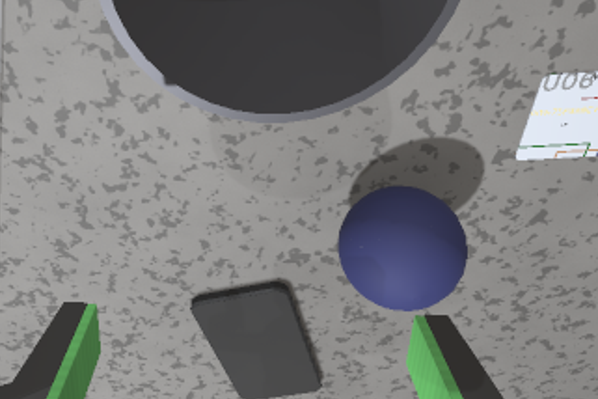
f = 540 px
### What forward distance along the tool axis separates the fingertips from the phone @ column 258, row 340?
22.3 centimeters.

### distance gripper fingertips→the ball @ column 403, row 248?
16.5 centimeters.

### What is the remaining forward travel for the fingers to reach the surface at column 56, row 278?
20.8 centimeters.

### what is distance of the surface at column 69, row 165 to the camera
29.6 centimeters.

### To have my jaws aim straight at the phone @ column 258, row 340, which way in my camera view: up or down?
Down.

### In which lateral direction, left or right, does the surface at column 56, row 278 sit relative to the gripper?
Left.

